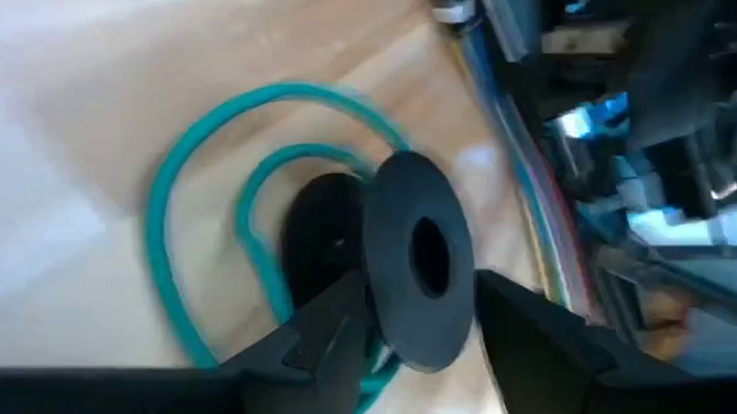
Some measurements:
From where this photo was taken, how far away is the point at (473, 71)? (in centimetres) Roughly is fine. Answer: 27
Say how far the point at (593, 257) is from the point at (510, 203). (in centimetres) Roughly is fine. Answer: 14
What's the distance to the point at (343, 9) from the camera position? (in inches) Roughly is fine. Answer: 7
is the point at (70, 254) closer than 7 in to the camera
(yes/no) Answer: yes
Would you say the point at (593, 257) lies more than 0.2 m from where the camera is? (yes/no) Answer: yes
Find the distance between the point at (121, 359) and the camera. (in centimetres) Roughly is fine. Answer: 9
